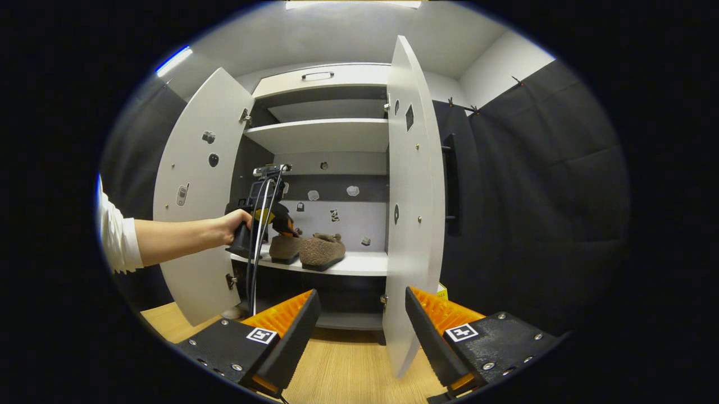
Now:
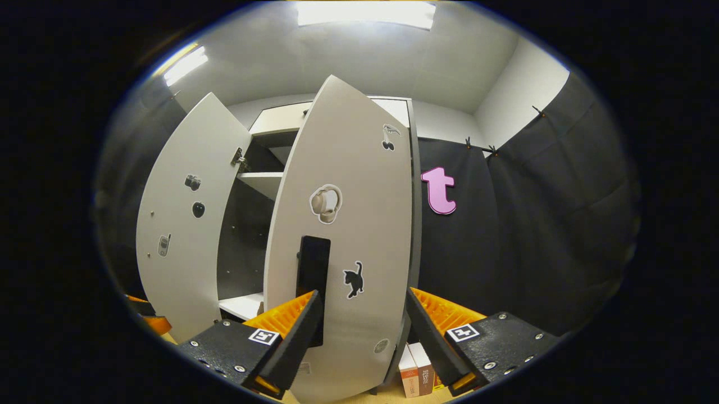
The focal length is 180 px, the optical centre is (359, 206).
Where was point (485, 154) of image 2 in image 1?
[467, 112]
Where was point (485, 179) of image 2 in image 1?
[466, 133]
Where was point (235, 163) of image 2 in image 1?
[242, 120]
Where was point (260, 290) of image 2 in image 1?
[266, 240]
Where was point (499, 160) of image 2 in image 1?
[480, 118]
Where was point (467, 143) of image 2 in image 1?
[450, 102]
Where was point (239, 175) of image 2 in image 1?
[246, 130]
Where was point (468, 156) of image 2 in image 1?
[450, 113]
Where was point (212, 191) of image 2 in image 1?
[225, 144]
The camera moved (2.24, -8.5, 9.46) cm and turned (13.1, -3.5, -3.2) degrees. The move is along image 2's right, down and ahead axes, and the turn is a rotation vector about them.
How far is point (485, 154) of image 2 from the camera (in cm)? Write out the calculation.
Same point in image 1: (467, 112)
Lens distortion: too large to triangulate
Estimated depth ≈ 88.8 cm
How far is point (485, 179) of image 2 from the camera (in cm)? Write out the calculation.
Same point in image 1: (466, 133)
Lens distortion: too large to triangulate
Estimated depth ≈ 80.0 cm
